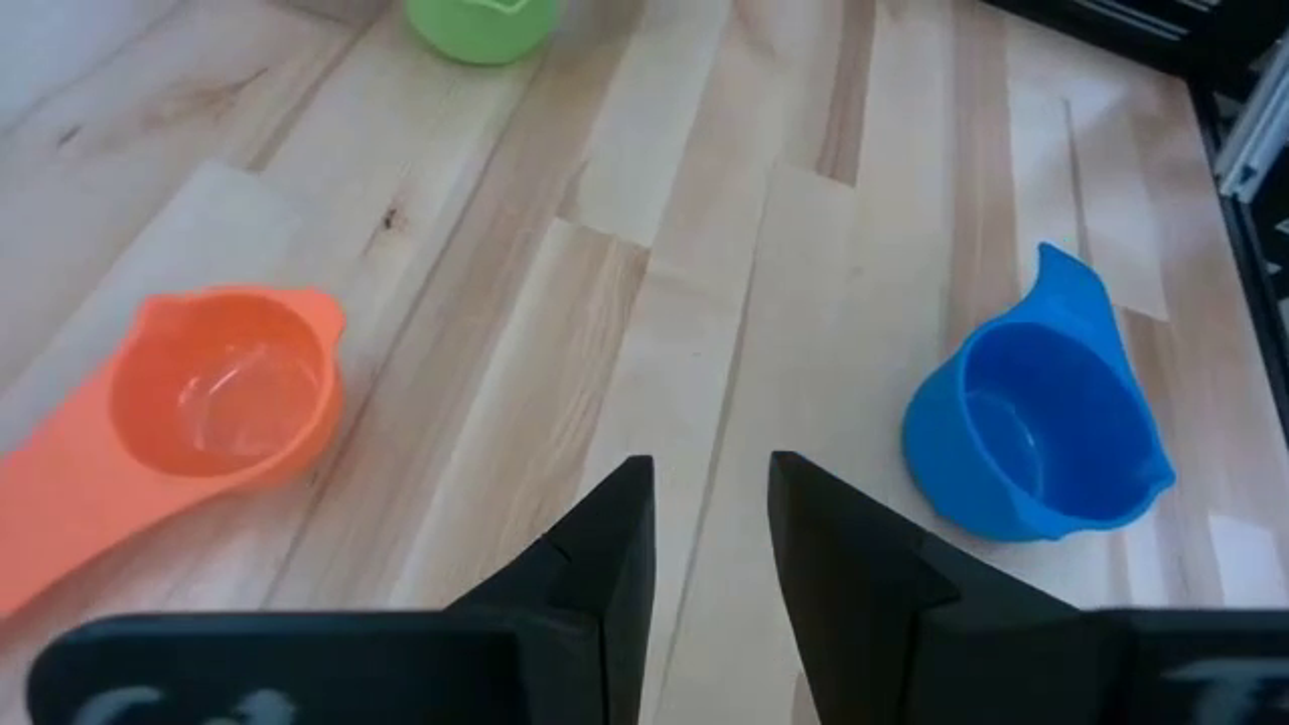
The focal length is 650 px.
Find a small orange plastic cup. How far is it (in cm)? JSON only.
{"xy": [198, 419], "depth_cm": 20.0}
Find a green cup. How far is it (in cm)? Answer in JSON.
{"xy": [486, 31], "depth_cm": 28.5}
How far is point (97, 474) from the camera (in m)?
0.172
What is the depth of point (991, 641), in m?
0.048
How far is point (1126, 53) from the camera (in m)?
0.454
